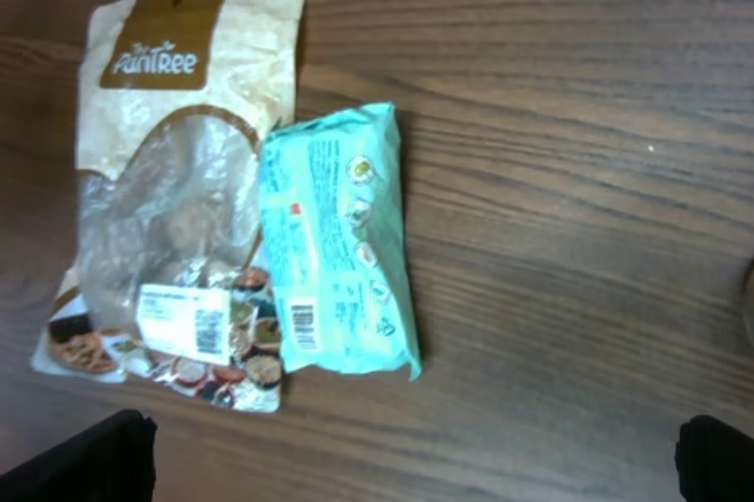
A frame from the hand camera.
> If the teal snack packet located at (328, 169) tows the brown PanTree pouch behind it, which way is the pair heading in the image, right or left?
right
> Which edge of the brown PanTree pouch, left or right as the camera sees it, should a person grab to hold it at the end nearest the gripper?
right
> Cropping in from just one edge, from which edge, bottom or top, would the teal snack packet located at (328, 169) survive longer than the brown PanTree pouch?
bottom
